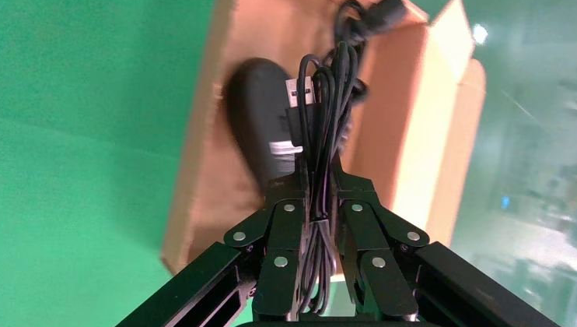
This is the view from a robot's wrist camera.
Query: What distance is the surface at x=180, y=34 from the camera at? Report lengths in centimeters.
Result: Approximately 22.5cm.
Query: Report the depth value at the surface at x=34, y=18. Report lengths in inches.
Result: 7.2in, roughly.
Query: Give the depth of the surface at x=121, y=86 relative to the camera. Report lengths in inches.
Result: It's 8.3in away.
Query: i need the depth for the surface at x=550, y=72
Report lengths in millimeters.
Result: Approximately 596mm.
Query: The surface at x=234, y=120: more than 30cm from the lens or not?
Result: Nope
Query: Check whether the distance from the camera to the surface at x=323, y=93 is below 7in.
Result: Yep
